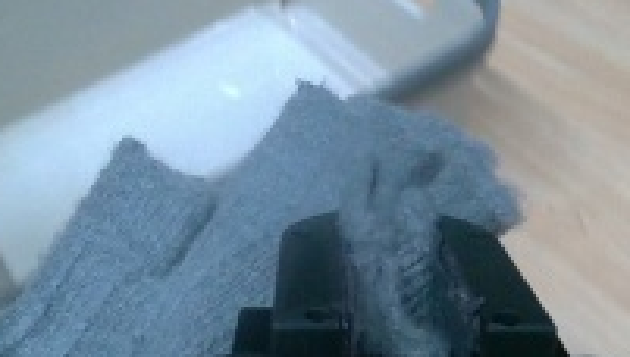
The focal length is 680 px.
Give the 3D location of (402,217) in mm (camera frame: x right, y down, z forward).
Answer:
(13, 6, 100)

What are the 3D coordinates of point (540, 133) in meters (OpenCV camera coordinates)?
(0.117, -0.023, 0.357)

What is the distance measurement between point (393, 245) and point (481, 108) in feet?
0.950

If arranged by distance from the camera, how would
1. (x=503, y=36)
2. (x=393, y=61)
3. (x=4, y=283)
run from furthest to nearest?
(x=503, y=36) → (x=393, y=61) → (x=4, y=283)

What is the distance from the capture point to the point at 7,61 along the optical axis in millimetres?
364

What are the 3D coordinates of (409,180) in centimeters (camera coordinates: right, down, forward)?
(1.5, 0.0, 10.7)

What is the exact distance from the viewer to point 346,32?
405mm

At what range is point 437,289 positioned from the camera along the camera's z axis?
91 millimetres

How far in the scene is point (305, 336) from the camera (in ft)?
0.233

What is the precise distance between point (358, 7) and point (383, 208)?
29.5 cm

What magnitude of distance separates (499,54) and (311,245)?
33.4 centimetres

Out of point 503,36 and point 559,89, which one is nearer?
point 559,89

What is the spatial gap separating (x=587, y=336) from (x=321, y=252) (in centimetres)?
22.9

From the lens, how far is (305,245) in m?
0.093

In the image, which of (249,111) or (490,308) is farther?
(249,111)

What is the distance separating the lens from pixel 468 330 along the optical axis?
77 mm

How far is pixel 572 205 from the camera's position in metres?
0.326

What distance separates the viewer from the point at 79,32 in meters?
0.379

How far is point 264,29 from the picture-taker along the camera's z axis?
424mm

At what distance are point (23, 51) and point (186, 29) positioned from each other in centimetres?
9.5

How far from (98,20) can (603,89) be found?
277mm

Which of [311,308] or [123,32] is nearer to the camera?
[311,308]

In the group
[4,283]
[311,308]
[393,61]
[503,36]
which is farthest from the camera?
[503,36]
